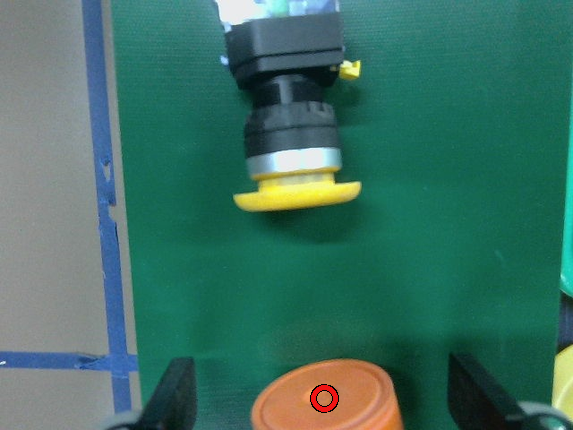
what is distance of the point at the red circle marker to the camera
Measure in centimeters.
Its depth is about 13.3 centimetres.
